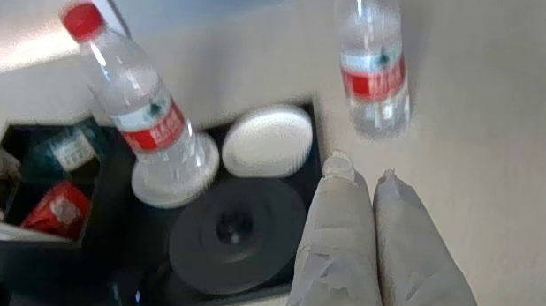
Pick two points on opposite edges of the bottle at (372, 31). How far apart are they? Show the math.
Actual size ≈ 5.6 cm
Edge pixels: (338, 35), (400, 28)
Size in the image = √((400 - 338)² + (35 - 28)²) = 62 px
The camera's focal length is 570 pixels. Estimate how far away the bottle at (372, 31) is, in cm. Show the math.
Depth = focal length × actual size / size in the image = 570 × 5.6 / 62 = 51.5 cm
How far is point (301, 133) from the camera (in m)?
0.61
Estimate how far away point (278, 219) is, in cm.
53.5
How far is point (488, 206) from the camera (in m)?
0.51
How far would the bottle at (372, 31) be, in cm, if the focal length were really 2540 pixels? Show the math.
Depth = focal length × actual size / size in the image = 2540 × 5.6 / 62 = 229.4 cm
